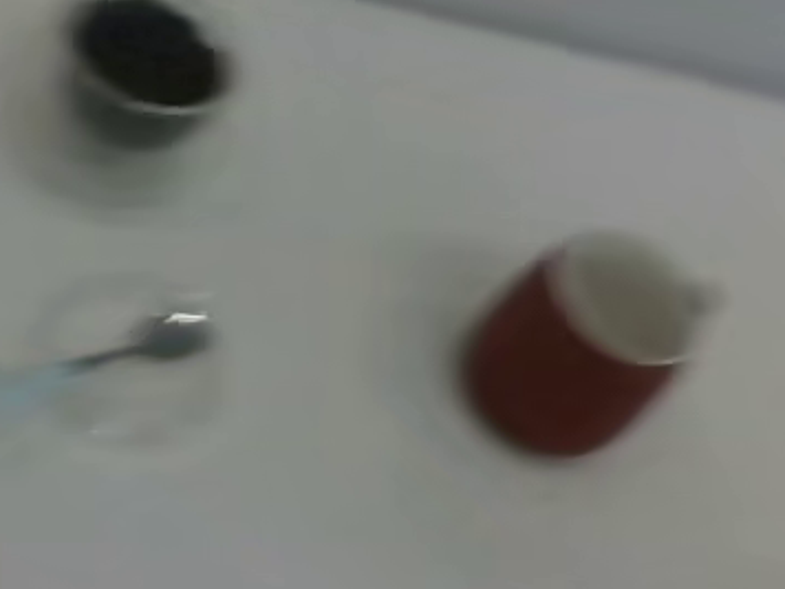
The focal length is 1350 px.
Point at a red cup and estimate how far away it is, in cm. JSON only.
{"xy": [589, 334], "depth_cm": 58.8}
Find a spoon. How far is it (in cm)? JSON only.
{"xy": [175, 334], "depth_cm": 60.7}
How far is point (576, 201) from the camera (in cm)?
75.8
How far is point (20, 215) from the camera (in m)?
0.613
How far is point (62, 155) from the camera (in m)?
0.642
